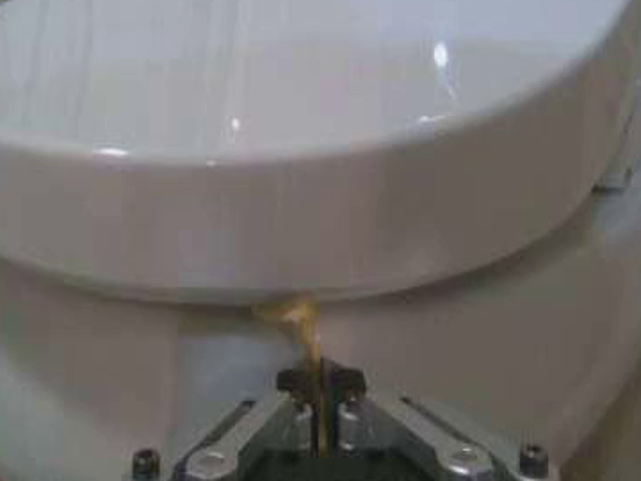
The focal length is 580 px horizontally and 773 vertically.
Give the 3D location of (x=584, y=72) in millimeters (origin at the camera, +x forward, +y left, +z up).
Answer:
(241, -109, 53)

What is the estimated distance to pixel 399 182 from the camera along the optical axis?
0.646 feet

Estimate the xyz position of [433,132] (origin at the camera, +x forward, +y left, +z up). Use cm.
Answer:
(19.8, -3.8, 2.8)

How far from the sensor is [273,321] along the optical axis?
0.657 ft

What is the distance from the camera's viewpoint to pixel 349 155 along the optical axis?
189mm

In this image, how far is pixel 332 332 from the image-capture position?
209 millimetres

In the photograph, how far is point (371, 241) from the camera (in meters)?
0.20

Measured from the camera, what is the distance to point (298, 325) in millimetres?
200

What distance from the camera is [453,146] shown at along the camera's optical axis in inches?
7.97

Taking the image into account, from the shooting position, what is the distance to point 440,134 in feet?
0.65

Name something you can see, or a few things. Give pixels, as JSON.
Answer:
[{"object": "toilet bowl", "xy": [150, 364]}, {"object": "toilet lid", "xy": [310, 61]}]
